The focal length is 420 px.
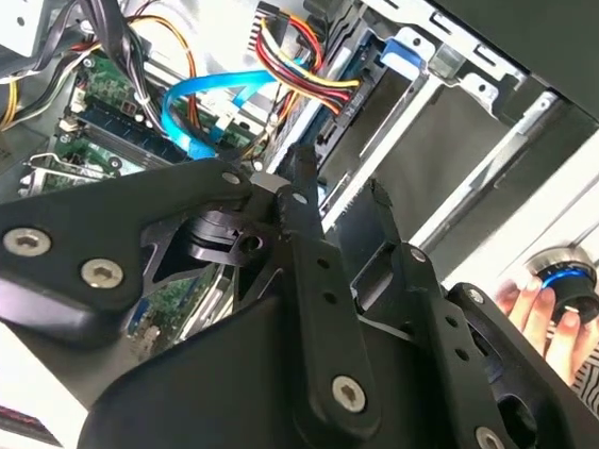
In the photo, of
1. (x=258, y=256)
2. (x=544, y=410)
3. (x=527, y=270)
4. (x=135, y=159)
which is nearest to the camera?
(x=544, y=410)

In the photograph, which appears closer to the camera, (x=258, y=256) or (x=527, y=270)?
(x=258, y=256)

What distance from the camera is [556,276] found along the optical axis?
40.3 cm

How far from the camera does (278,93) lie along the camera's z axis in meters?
0.33

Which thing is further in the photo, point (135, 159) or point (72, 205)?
point (135, 159)

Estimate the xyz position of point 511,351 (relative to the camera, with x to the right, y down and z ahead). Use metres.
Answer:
(0.051, 0.031, 0.101)

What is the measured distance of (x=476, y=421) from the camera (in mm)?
69

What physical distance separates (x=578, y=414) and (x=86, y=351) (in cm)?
9.4

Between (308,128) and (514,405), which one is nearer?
(514,405)

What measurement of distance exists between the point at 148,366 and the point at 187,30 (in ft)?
1.02

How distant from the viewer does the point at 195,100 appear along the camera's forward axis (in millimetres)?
302

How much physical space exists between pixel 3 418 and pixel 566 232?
50.6 cm

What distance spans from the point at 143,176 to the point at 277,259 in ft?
0.11

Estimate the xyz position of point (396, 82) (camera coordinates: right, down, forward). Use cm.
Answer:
(4.3, -6.3, 18.4)

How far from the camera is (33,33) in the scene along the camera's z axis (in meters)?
0.17

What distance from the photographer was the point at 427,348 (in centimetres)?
8.6

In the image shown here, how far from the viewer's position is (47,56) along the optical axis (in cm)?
24.5

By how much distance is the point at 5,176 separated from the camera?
1.038 feet

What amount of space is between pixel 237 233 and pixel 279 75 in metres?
0.11

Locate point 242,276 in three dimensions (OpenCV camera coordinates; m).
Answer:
(-0.015, 0.013, 0.109)

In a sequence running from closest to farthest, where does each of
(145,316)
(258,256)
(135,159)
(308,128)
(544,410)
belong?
(544,410) < (258,256) < (308,128) < (135,159) < (145,316)

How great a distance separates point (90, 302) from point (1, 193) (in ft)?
1.08

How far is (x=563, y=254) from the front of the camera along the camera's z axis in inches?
16.17
